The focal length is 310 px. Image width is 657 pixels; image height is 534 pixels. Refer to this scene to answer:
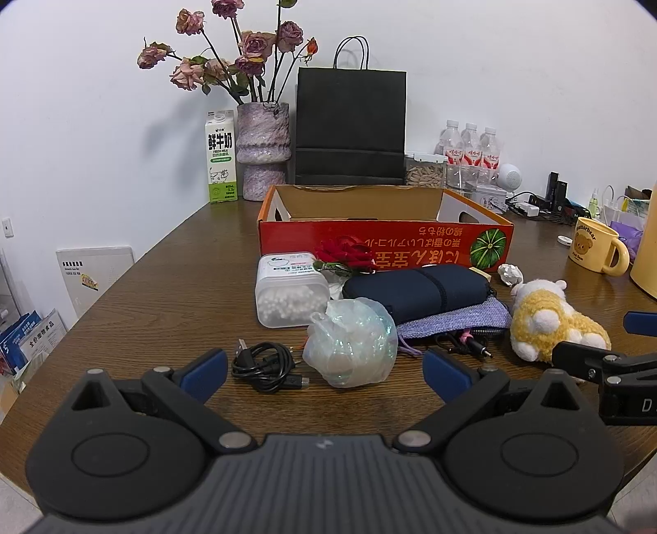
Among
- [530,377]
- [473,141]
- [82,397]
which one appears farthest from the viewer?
[473,141]

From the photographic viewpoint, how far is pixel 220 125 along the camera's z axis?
0.64m

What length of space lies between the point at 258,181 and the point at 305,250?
1.402 ft

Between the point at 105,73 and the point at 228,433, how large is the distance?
1.09 m

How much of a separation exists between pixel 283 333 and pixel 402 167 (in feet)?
1.80

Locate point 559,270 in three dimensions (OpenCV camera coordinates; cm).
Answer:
(37.9, -0.7, 39.1)

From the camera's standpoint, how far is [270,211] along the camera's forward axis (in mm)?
390

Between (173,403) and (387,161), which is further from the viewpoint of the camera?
(387,161)

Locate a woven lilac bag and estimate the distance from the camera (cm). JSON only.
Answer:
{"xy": [456, 322], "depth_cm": 23.8}

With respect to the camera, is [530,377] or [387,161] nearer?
[530,377]

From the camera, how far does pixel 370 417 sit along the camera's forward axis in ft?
0.61

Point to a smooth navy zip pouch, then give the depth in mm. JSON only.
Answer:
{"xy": [414, 289], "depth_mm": 248}

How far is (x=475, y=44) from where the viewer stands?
1.980ft

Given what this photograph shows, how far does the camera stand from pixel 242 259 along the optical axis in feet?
1.33

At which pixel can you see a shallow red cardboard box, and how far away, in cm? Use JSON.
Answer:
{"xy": [386, 242], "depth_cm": 34.2}

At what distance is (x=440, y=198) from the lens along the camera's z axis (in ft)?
1.82

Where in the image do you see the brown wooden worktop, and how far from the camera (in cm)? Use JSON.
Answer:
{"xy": [164, 295], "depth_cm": 32.0}

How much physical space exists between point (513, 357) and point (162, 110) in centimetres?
95.3

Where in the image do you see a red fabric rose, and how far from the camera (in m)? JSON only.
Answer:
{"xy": [345, 256], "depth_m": 0.270}

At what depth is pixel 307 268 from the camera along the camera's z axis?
0.939ft

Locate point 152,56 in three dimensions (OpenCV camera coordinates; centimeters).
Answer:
(-37.8, -47.7, 46.1)

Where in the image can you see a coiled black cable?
(264,363)

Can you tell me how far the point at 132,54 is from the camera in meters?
0.60
